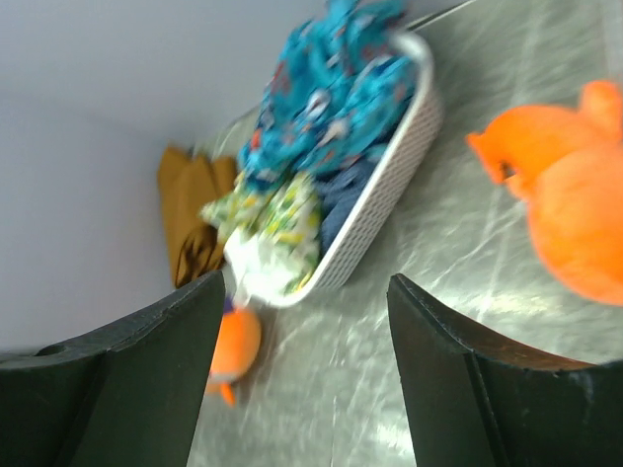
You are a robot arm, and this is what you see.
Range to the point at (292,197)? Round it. The camera sees the point at (292,197) at a depth of 0.49 metres.
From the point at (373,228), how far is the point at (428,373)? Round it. The vector from the point at (373,228) to the point at (428,373) has a length of 0.39 metres.
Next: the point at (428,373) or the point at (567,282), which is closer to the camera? When the point at (428,373) and the point at (567,282) are compared by distance to the camera, the closer is the point at (428,373).
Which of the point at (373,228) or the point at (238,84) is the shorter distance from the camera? Looking at the point at (373,228) and the point at (238,84), the camera sits closer to the point at (373,228).
